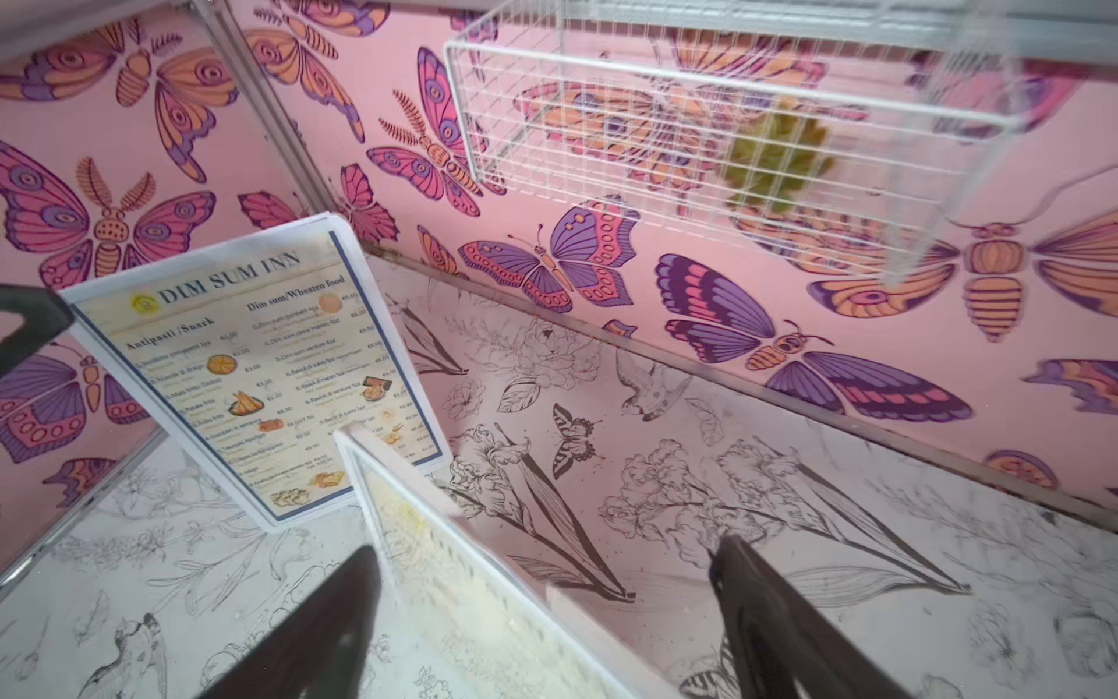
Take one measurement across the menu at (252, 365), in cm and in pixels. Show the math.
Physical span ≈ 29.6 cm
Opposite edges: (205, 249), (310, 508)
Span in pixels = √((310 − 205)² + (508 − 249)²) = 279 px
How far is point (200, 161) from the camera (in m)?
0.573
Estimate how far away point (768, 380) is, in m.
0.549
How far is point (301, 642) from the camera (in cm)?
6.7
